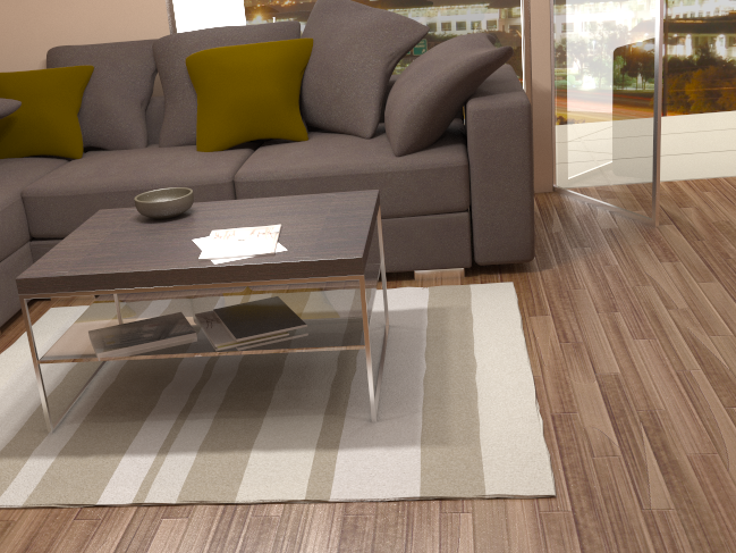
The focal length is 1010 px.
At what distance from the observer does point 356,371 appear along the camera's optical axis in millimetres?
3593

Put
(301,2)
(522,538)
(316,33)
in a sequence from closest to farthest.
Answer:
(522,538)
(316,33)
(301,2)

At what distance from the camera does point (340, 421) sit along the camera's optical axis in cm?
323

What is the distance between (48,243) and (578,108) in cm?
282

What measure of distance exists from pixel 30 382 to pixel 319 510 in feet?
5.10

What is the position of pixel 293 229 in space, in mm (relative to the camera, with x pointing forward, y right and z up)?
(3391, -253, 156)

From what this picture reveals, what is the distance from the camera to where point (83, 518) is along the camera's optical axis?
9.11 ft

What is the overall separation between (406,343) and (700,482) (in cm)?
134

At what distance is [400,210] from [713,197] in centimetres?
195

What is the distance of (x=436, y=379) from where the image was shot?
348 cm

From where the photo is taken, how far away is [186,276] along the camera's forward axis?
3086mm

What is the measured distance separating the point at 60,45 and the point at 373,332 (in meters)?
2.75

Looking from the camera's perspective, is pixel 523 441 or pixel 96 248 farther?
pixel 96 248

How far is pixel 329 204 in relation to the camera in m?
3.67

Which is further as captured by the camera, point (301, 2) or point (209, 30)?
point (301, 2)

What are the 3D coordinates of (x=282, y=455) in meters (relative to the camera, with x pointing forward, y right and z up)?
(3.03, -0.26, -0.55)

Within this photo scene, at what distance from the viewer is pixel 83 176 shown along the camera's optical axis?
459 centimetres

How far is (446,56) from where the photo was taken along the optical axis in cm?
445

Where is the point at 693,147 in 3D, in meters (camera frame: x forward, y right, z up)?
(6.56, 2.04, 0.81)

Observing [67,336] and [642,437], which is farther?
[67,336]

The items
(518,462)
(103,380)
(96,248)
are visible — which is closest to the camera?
(518,462)

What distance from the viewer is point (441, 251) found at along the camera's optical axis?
4460 millimetres

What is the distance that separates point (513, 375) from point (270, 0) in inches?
119
